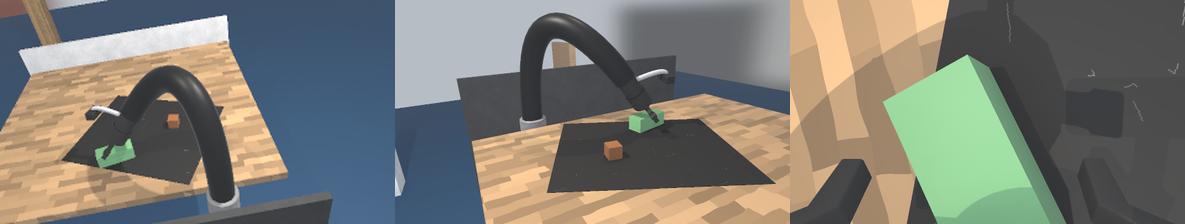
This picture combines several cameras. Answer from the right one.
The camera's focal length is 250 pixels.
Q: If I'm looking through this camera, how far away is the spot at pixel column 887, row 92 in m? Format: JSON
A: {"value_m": 0.173}
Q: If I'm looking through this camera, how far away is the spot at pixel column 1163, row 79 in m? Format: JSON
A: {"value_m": 0.133}
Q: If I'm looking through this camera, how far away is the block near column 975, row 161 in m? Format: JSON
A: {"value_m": 0.114}
